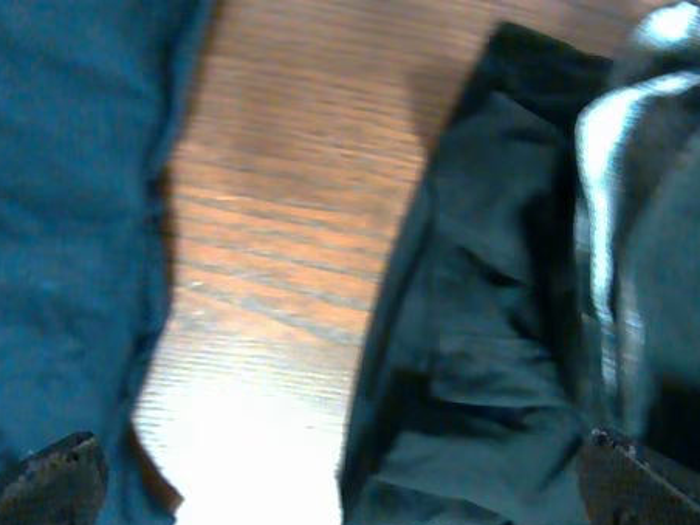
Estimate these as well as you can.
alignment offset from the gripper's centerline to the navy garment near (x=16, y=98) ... 12.7 centimetres left, 5.0 centimetres up
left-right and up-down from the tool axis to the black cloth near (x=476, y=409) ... 6.8 centimetres right, 10.2 centimetres down
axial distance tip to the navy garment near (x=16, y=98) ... 13.3 centimetres
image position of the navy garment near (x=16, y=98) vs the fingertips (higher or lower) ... higher
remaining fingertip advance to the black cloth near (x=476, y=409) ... 13.2 centimetres
